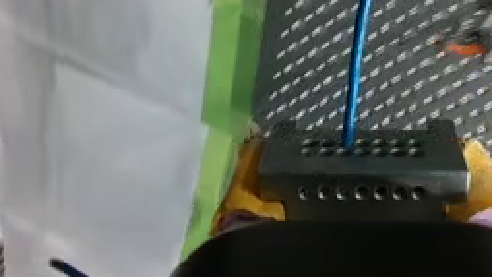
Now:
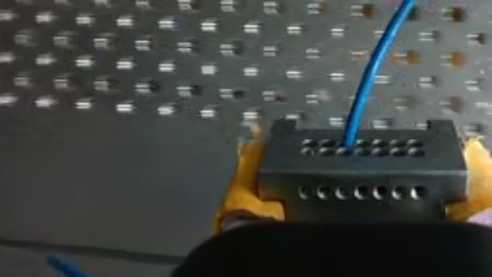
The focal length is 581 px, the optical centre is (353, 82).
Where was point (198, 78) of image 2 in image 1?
out of view
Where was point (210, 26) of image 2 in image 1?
out of view
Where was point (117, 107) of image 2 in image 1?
out of view
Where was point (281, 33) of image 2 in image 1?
out of view
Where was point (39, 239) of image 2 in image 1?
out of view
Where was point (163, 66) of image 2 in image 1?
out of view
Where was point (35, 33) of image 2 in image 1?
out of view
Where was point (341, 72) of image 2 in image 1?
out of view
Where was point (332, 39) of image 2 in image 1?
out of view
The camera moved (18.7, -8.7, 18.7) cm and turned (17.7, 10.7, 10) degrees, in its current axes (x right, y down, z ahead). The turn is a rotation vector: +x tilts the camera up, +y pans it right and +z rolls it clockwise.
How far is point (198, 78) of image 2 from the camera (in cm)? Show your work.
In image 1: out of view, so can't triangulate
Estimated depth: about 26.8 cm
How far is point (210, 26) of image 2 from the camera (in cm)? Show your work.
In image 1: out of view, so can't triangulate
Estimated depth: about 26.7 cm
